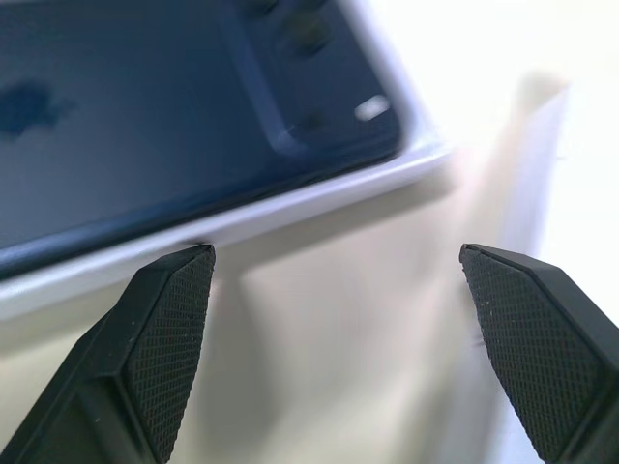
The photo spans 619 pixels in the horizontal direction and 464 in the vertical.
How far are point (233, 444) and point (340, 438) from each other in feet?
0.089

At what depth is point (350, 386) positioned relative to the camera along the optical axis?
0.104m

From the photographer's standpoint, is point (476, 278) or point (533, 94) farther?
point (533, 94)

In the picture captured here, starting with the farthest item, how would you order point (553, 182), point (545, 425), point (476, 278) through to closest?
1. point (553, 182)
2. point (476, 278)
3. point (545, 425)

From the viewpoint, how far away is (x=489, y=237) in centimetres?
12.4

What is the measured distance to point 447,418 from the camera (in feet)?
0.337

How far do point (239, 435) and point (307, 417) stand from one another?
0.018 metres

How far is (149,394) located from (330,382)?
0.179ft

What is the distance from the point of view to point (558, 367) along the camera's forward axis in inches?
2.53

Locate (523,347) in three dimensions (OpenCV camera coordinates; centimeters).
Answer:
(4.2, 2.3, 7.3)

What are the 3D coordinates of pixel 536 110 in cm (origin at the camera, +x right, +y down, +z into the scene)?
(8.8, -4.6, 14.4)

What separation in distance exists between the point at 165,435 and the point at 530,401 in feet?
0.219

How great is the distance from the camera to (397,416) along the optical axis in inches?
3.97

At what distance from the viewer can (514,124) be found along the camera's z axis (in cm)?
14.0

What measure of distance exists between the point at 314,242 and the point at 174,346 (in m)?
0.054

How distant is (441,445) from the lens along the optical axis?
0.330 feet

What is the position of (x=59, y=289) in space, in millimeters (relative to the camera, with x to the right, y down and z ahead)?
(-56, 13, 86)

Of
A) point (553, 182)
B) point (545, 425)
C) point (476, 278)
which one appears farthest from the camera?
point (553, 182)

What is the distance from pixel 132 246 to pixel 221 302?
2.8 cm

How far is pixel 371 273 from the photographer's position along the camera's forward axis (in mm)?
115

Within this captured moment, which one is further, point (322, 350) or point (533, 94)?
point (533, 94)

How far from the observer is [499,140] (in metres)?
0.137

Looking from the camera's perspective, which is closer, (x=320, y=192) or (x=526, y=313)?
(x=526, y=313)
